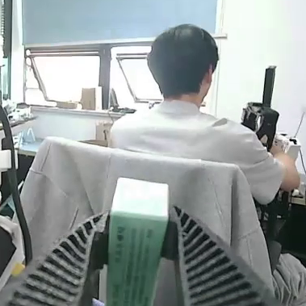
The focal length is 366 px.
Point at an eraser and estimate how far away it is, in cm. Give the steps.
Location: (134, 259)
Edge pixels: (108, 260), (159, 263)
Apparent size = sqrt((159 - 108)^2 + (263 - 260)^2) = 51 px
Physical size: about 1.8 cm
Depth = focal length * physical size / apparent size = 366 * 1.8 / 51 = 12.9 cm
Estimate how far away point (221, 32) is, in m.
2.051
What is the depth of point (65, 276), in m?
0.095
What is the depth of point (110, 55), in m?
2.512
